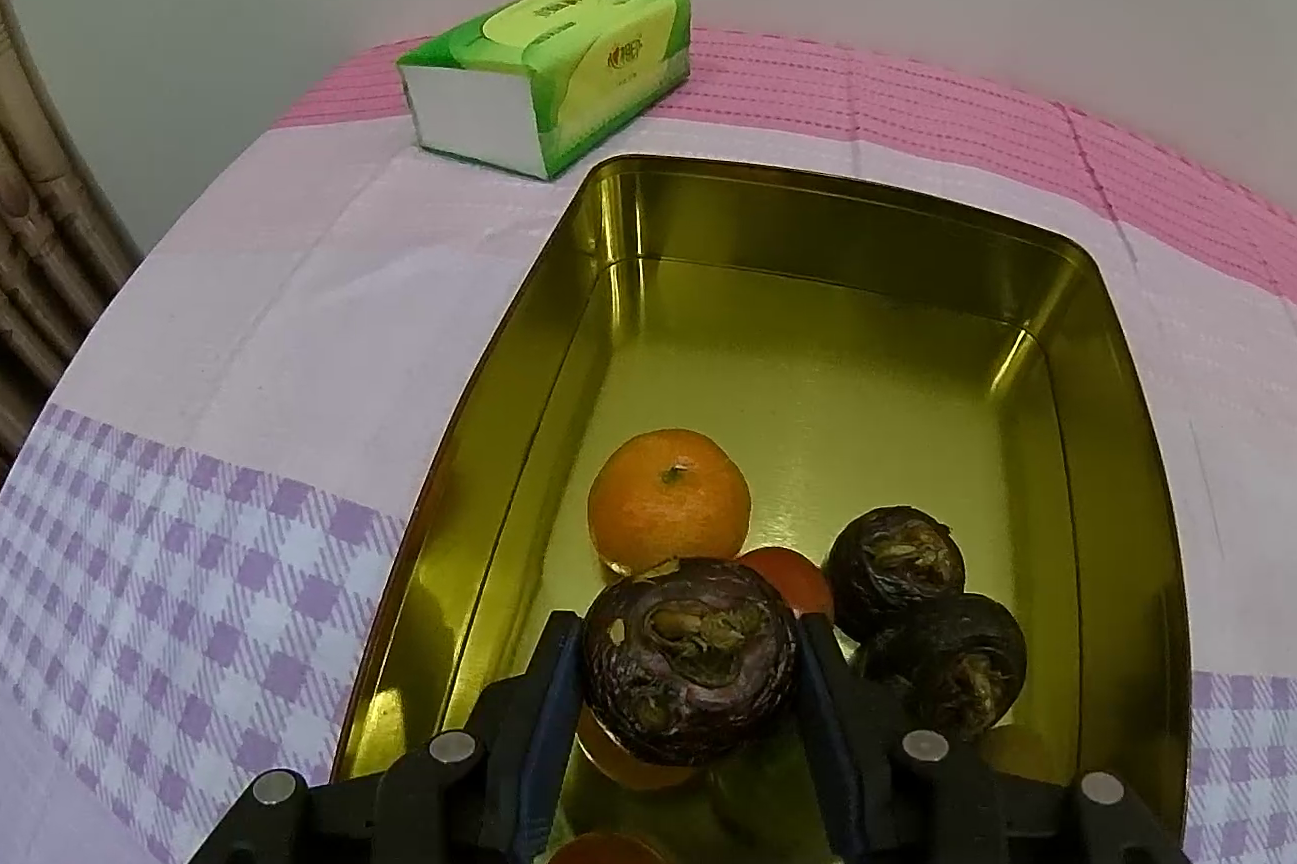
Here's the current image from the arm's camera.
**Question:** Using column numbers that increase to the right, is the column of the dark brown fruit @ (954, 657) the bigger number compared with the dark purple wrinkled fruit @ (688, 648)?
[A] no [B] yes
**Answer:** B

**Question:** Would a coin placed midway between the dark purple wrinkled fruit @ (688, 648) and the dark brown fruit @ (954, 657) be on the left of the dark brown fruit @ (954, 657) in the photo?
[A] no [B] yes
**Answer:** B

